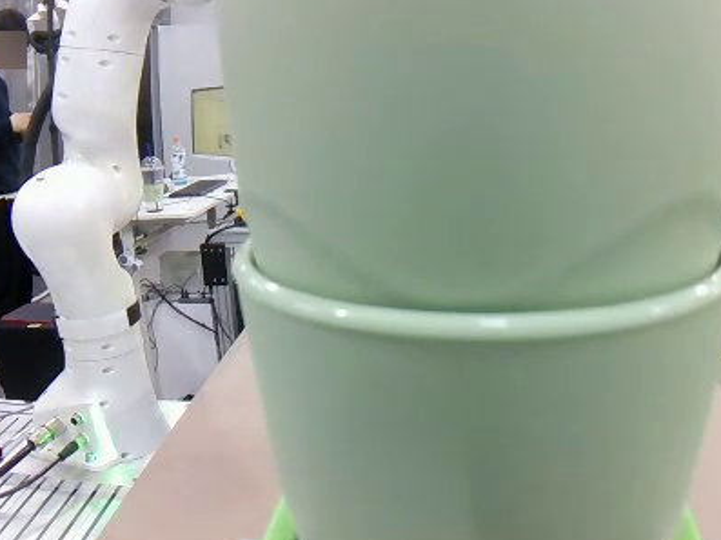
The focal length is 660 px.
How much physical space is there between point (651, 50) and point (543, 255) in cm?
2.6

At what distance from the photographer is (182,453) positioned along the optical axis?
0.60m

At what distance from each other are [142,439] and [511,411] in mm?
862

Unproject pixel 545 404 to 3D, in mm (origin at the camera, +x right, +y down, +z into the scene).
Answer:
(22, 16, 75)

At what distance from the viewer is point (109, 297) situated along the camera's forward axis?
79.6 cm

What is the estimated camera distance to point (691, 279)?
0.249 ft

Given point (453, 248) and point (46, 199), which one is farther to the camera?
point (46, 199)

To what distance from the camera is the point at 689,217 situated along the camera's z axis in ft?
0.24

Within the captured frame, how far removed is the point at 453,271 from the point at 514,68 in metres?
0.03

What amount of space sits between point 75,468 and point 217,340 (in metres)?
1.70

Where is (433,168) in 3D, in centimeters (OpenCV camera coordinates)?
(0.7, -1.0, 6.6)

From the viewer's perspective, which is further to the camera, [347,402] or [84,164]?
[84,164]

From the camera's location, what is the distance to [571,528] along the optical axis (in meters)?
0.08

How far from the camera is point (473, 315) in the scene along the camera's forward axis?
76 millimetres

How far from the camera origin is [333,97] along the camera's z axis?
0.07 m

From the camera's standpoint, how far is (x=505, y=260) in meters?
0.07

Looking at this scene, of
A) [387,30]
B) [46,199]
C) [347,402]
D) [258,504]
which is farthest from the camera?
[46,199]

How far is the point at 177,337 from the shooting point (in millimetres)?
2612

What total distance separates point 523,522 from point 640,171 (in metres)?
0.05

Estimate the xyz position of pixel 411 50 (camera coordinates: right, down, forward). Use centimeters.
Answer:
(0.5, -2.2, 6.3)

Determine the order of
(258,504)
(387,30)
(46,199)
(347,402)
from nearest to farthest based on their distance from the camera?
1. (387,30)
2. (347,402)
3. (258,504)
4. (46,199)
